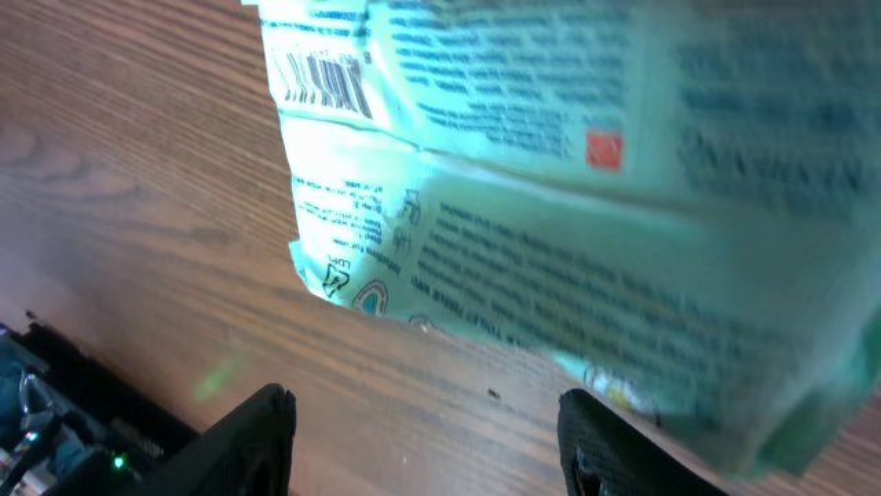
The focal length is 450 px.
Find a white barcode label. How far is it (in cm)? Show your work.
Pixel: (320, 75)
Edge pixels: (317, 105), (327, 54)
Size in pixels = sqrt((327 - 317)^2 + (105 - 54)^2) = 52 px
Physical size: about 1.0 cm
Depth = focal length * physical size / size in pixels = 450 * 1.0 / 52 = 8.7 cm
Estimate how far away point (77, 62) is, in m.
0.154
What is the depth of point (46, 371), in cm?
32.7
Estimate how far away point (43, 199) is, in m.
0.228
